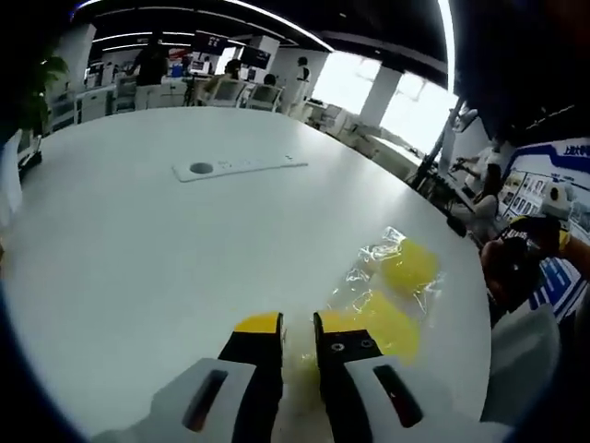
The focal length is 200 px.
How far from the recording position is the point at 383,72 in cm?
343.1

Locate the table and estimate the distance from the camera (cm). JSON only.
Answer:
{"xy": [138, 240], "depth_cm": 15.0}

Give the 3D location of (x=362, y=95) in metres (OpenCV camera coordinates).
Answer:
(1.601, -3.185, 3.981)

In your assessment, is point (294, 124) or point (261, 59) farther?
point (261, 59)

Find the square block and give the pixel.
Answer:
[387, 318]

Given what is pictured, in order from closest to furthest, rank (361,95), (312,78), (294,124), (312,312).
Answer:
1. (312,312)
2. (294,124)
3. (361,95)
4. (312,78)

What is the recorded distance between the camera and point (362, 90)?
12.917 ft

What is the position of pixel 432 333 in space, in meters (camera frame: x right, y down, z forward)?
(0.174, 0.145, 0.178)

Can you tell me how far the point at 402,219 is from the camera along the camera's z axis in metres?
0.406

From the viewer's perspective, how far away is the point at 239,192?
0.274 m

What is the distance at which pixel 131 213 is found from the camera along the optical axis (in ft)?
0.550

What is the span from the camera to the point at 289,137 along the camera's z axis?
23.65 inches

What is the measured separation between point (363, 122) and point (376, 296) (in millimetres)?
4990

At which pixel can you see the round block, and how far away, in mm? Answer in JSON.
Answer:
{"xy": [410, 266], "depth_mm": 211}

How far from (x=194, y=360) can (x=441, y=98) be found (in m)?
5.203

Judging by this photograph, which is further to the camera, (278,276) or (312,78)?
(312,78)

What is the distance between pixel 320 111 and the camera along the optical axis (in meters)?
4.034

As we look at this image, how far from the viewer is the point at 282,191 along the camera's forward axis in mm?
316

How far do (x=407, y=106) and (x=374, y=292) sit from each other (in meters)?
4.917

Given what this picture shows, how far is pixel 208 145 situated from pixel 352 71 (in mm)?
5392
